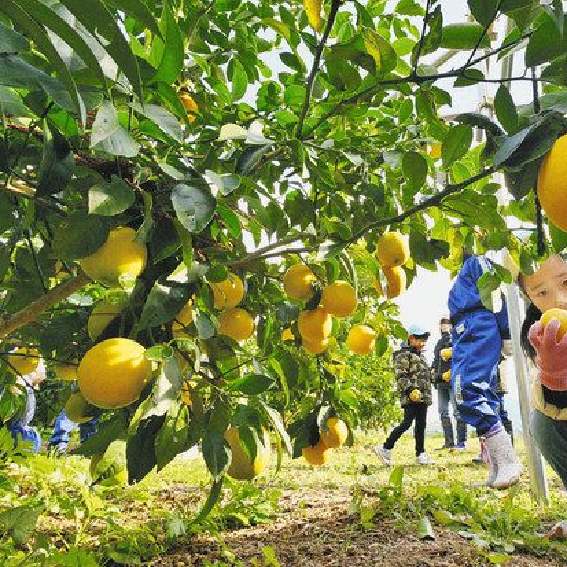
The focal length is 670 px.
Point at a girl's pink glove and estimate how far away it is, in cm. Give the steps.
Pixel: (556, 353)
Edges: (551, 321), (562, 390)
Size in the image = √((562 − 551)² + (390 − 321)²) = 70 px
Real size ≈ 12.2 cm
Distance = focal length × real size / size in the image = 670 × 12.2 / 70 = 116.8 cm
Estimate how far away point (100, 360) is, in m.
0.795
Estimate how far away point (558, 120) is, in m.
0.666
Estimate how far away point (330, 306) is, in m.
1.052
